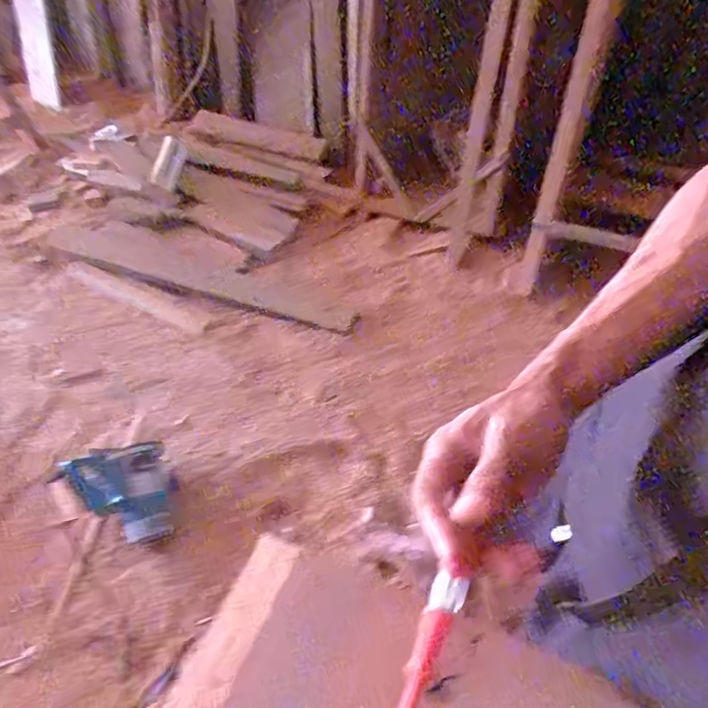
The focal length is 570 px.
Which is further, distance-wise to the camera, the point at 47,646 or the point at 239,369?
the point at 239,369

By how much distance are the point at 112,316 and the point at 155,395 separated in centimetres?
53.4

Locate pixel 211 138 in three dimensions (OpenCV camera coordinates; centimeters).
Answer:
(-13.2, -19.8, 52.0)

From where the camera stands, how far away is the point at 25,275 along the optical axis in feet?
6.166

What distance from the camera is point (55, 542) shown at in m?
1.357

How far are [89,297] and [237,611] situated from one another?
1.896 m

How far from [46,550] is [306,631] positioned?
114.5cm

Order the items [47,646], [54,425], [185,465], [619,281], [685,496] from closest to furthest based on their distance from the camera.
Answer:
[685,496] → [619,281] → [47,646] → [185,465] → [54,425]

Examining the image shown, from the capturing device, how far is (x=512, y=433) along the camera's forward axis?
326 millimetres

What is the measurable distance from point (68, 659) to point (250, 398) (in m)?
0.796

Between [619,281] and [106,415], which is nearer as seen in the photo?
[619,281]

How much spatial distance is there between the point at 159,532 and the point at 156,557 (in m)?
0.058

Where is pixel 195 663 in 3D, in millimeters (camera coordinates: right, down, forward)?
(-131, 256, 466)

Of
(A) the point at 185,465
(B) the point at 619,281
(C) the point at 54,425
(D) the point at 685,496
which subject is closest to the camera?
(D) the point at 685,496

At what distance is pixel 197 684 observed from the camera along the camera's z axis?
1.488 ft

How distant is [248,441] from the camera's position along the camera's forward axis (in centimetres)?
164.3

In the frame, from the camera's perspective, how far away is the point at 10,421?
1724mm

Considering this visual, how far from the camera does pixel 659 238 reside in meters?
0.385

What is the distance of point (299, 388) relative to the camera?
1770 millimetres

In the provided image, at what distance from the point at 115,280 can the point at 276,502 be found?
3.522 ft

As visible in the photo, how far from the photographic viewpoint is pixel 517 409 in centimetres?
33.7

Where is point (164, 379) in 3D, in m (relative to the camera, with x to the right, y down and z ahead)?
(-0.641, 0.087, 1.911)

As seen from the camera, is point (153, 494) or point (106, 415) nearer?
point (153, 494)
